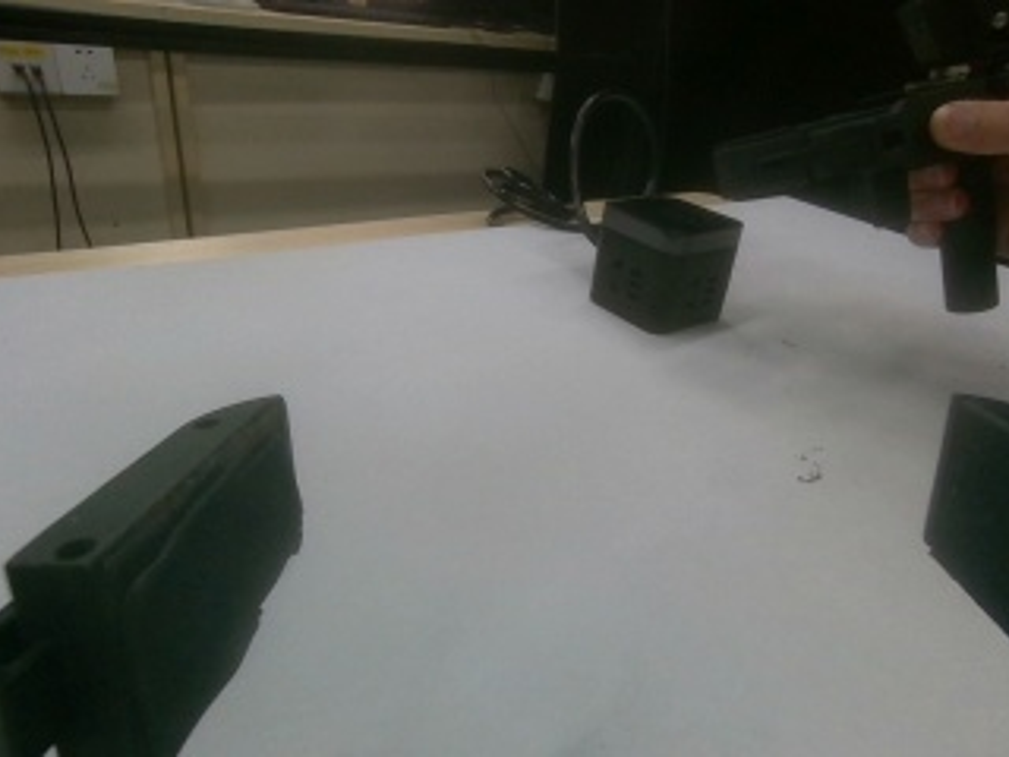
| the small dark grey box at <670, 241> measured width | 7.1 centimeters |
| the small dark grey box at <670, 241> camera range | 34.3 centimeters |
